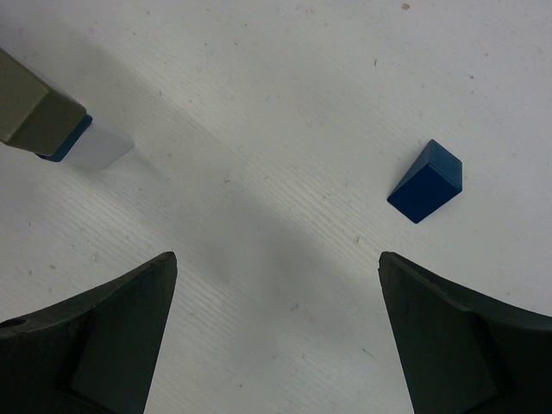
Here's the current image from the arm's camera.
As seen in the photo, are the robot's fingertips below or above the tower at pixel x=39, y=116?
below
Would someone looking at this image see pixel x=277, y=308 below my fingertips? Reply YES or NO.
YES
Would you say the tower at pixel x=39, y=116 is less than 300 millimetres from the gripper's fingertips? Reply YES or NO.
YES
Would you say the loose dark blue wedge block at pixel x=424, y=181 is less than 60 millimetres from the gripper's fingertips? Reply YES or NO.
NO
